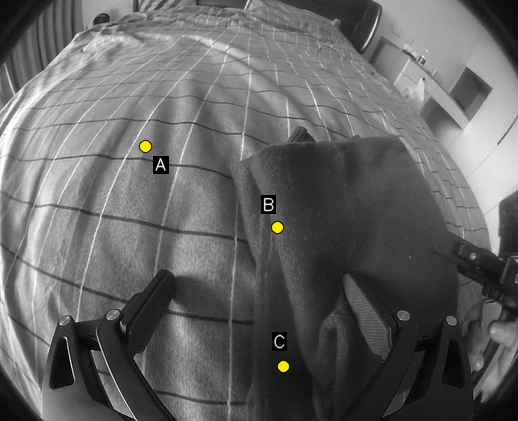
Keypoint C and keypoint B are 76 millimetres apart.
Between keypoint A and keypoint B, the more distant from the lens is keypoint A.
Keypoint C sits 81 millimetres from the camera.
